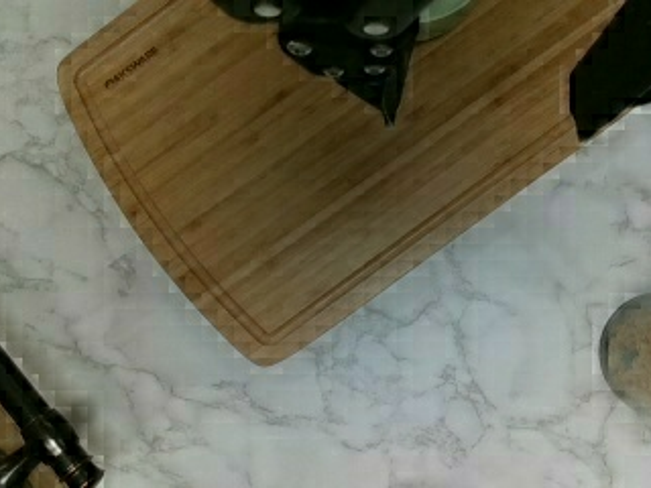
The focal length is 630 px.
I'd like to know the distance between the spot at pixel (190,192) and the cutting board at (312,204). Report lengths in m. 0.10 m
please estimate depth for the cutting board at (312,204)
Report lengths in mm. 488 mm
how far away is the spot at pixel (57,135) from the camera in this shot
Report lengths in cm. 52 cm
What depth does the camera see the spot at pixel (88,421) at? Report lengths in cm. 51 cm
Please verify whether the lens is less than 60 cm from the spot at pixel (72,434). yes
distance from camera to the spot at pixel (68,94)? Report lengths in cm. 51 cm
